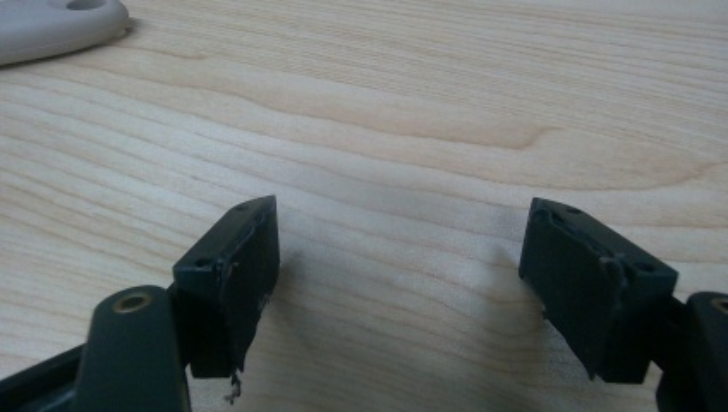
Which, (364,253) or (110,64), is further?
(110,64)

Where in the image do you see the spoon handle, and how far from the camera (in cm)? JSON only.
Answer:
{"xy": [52, 26], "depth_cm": 14.2}

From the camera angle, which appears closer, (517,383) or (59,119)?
(517,383)

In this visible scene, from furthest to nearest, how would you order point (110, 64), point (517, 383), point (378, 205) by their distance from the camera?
point (110, 64) → point (378, 205) → point (517, 383)

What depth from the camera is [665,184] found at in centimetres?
11.9

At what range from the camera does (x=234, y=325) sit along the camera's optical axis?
6.7 cm

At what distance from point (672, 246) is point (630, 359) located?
0.064 metres

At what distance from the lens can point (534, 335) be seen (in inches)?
3.82

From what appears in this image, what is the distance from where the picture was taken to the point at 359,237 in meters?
0.111

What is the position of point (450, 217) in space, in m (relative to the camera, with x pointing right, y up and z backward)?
(0.027, -0.004, -0.114)

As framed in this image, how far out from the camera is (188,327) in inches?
2.55

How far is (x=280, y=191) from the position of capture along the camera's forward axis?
11.8cm

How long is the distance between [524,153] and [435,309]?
0.062 meters

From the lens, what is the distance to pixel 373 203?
0.116 meters

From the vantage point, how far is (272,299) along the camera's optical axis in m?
0.102

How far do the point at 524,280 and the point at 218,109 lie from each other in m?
0.117

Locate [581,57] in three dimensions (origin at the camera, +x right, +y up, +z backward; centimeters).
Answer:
(8.7, 5.9, -14.8)

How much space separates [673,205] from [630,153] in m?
0.021
